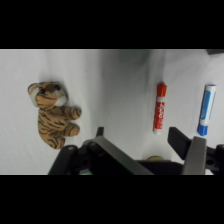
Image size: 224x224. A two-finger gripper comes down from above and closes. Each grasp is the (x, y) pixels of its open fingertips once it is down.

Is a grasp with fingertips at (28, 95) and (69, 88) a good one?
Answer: No

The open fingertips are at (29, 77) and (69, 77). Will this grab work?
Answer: No

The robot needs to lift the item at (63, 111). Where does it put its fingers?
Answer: [[36, 126], [74, 123]]

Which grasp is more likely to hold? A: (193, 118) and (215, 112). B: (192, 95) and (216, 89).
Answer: A

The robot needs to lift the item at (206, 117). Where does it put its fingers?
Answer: [[197, 113], [213, 109]]

